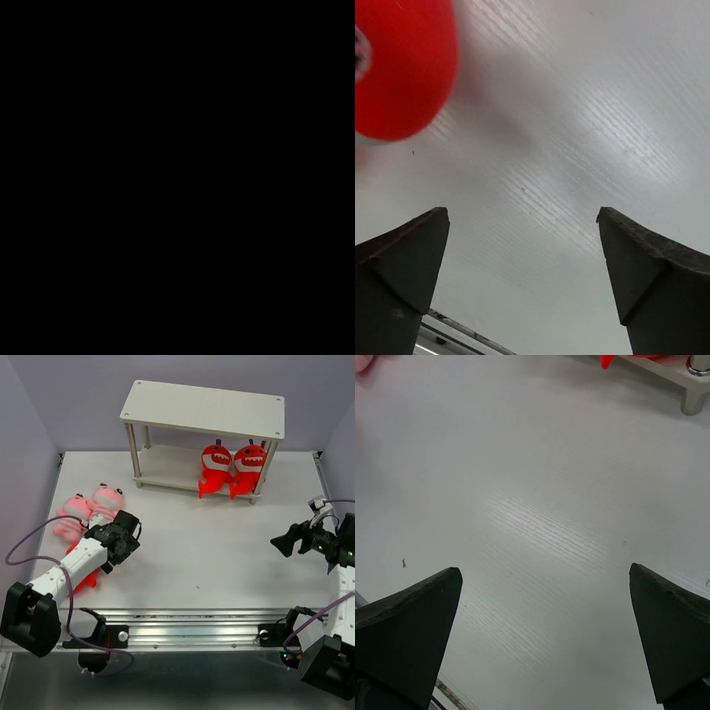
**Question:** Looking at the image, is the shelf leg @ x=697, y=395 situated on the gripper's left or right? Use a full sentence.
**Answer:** For alignment with the shelf leg @ x=697, y=395, the direction of travel is right.

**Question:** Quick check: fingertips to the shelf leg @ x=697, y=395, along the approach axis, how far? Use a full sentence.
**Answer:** The forward offset of the shelf leg @ x=697, y=395 from the gripper's fingertips along the gripper's pointing direction is 23.4 centimetres.

